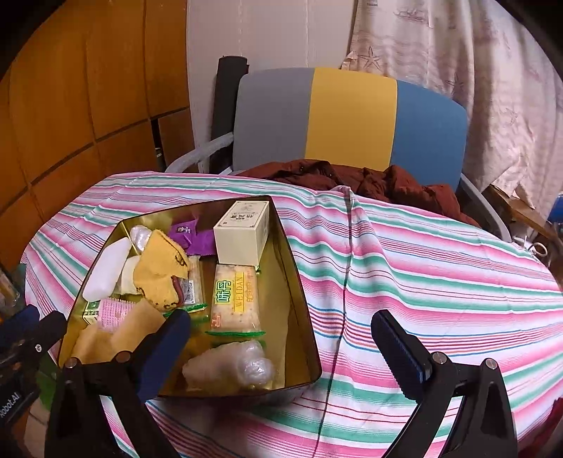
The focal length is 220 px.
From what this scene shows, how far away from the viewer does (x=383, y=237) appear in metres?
0.346

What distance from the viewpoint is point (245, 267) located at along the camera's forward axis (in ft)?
0.863

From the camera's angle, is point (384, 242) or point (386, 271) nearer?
point (386, 271)

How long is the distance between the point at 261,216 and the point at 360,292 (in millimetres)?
159

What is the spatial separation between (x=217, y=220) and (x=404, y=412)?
0.370 m

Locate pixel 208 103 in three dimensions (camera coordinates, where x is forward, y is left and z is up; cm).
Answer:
(116.4, 48.3, 95.6)

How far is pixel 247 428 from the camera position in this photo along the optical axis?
0.459 feet

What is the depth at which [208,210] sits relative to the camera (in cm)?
33.4

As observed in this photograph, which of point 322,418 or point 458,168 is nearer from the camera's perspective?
point 322,418

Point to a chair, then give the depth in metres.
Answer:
(352,120), 0.770 metres

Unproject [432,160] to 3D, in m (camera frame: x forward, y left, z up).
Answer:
(0.724, -0.669, 0.376)

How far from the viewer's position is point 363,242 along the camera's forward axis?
1.030ft

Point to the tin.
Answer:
[294,299]

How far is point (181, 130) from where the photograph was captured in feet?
3.902

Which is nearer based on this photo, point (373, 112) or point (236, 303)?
point (236, 303)

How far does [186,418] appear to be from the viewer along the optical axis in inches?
5.51

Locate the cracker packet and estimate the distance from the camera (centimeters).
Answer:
(234, 299), 22.2 centimeters

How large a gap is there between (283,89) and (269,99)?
0.267 ft

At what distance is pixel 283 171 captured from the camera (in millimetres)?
662

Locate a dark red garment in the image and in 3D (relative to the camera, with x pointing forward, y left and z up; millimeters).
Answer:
(369, 183), at (707, -320, 224)

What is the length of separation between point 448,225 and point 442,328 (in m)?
0.280
